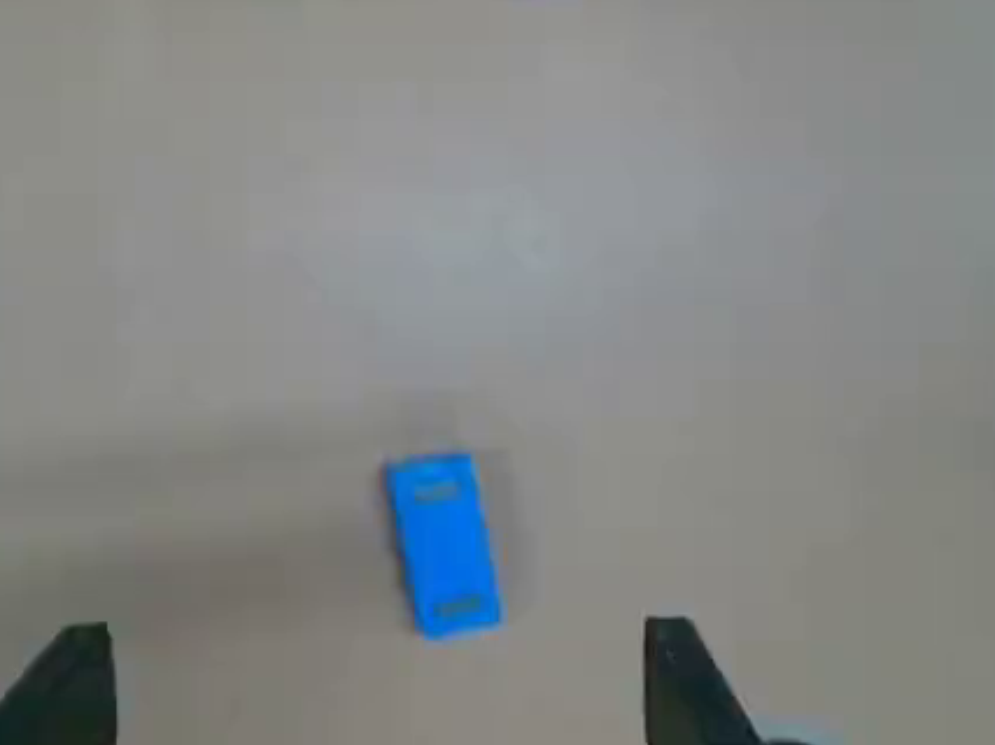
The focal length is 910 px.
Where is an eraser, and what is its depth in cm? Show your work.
Position in the image: (439, 545)
Edges: (425, 455), (461, 635)
Size in pixels = sqrt((461 - 425)^2 + (635 - 455)^2) = 184 px
Actual size: about 11.4 cm
Depth = focal length * actual size / size in pixels = 910 * 11.4 / 184 = 56.4 cm
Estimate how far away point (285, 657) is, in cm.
57.7
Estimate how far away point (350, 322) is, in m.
0.584
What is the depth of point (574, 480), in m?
0.596
